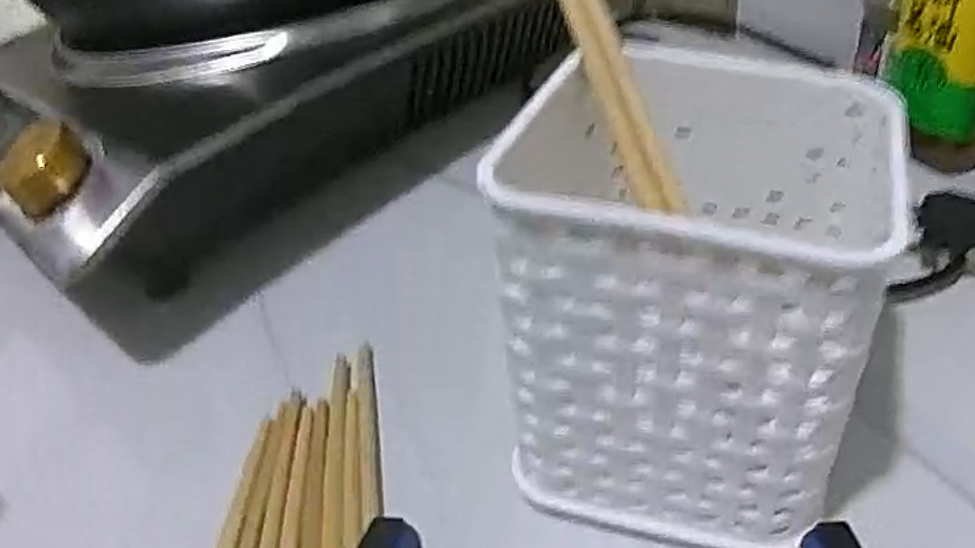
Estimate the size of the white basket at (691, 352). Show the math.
Actual span ~ 15.0 cm
Opposite edges: (623, 528), (726, 57)
Span in pixels = sqrt((726 - 623)**2 + (528 - 57)**2) = 482 px
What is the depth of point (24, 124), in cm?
32.7
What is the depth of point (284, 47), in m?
0.340
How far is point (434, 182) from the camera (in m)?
0.409
